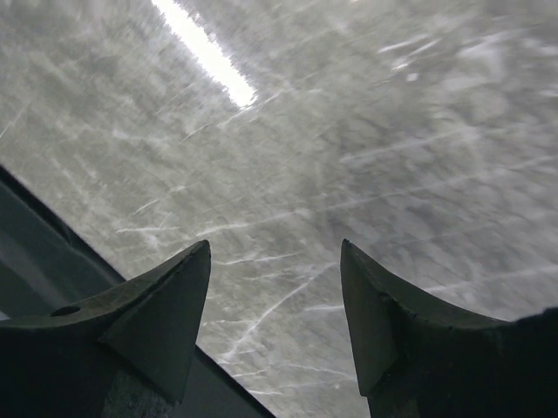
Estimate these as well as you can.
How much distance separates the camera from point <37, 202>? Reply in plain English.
Looking through the camera, point <37, 202> is about 26.2 cm away.
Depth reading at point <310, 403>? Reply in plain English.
The camera sees point <310, 403> at a depth of 30.1 cm.
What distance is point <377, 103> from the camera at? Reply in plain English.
From where the picture was taken, point <377, 103> is about 19.2 cm away.
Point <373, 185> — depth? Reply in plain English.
The distance between the camera and point <373, 185> comes out to 21.2 cm.
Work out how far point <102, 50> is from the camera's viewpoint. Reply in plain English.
Along the camera's viewing axis, point <102, 50> is 20.6 cm out.
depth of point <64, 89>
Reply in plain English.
The distance from the camera to point <64, 89> is 22.1 cm.
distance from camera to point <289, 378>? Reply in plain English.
Point <289, 378> has a depth from the camera of 29.3 cm.
